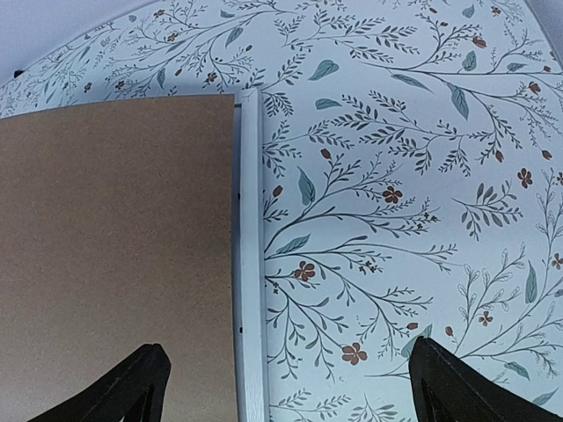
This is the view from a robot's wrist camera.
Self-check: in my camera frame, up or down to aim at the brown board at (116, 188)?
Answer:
Up
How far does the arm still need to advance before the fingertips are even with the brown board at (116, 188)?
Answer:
Approx. 12.5 cm
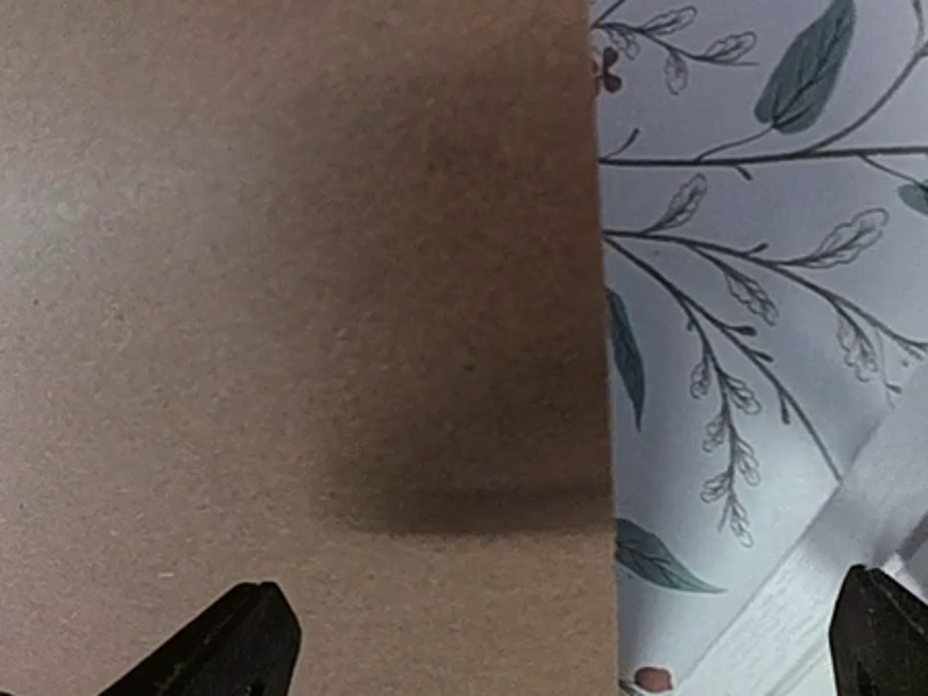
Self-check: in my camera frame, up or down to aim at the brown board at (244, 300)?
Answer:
Up
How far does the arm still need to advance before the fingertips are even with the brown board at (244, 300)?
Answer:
Approx. 1.6 cm
